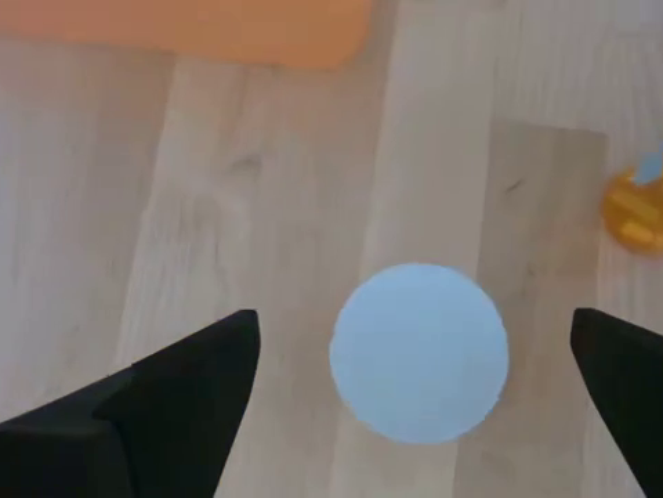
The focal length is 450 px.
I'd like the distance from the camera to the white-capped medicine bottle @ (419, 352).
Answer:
~10.9 cm.
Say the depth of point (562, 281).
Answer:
~16.7 cm.
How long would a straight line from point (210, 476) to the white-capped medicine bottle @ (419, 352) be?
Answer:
~5.3 cm.
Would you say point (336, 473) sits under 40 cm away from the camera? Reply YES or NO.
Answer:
YES.
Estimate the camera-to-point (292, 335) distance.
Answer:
~17.9 cm.
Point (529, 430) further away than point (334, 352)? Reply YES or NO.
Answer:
YES.
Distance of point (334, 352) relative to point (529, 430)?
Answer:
~9.9 cm.
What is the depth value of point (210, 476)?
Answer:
~8.6 cm.
